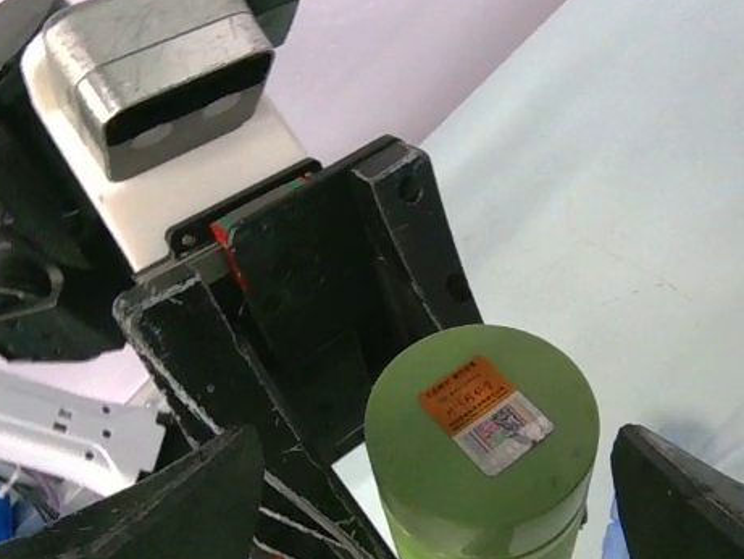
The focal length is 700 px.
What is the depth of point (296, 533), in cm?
20.7
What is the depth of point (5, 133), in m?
0.209
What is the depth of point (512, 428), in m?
0.142
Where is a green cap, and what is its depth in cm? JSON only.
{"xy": [478, 517], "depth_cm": 13.2}
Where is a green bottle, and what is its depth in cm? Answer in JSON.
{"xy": [483, 414], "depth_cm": 14.5}
